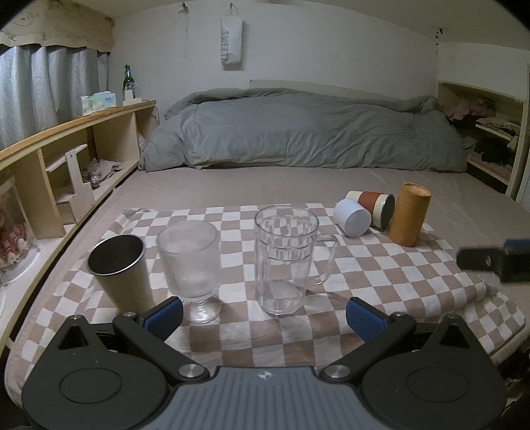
To put the beige metal tumbler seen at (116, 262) on the opposite side of the white cup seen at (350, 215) in the camera's view, should it be moved right or left?
1. left 2. right
2.
Which would a vertical shutter slit moving right-to-left across the frame expose last, the beige metal tumbler or the white cup?
1. the beige metal tumbler 2. the white cup
1.
A time-of-flight sensor at the camera times light round trips. Which gives the longer round trip: the beige metal tumbler or the white cup?
1. the white cup 2. the beige metal tumbler
1.
